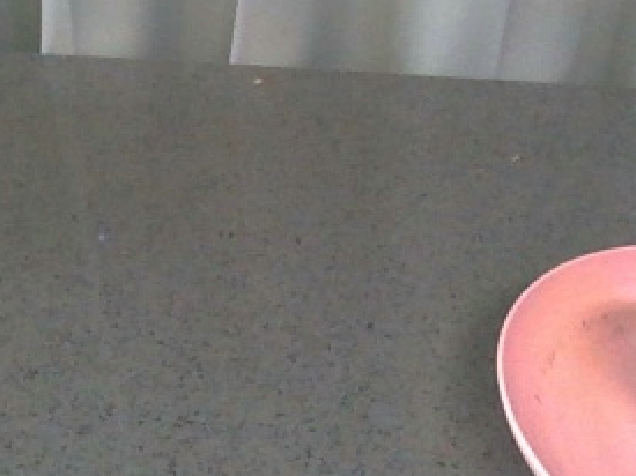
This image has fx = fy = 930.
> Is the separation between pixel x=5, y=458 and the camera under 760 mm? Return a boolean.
True
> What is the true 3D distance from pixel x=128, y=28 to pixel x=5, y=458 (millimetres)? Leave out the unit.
425
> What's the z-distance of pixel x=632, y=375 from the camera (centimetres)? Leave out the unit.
45.0
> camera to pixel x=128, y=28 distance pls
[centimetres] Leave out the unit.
72.3
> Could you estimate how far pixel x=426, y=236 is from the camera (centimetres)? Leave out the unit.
54.4
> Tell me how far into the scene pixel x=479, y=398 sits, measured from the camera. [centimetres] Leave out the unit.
43.6
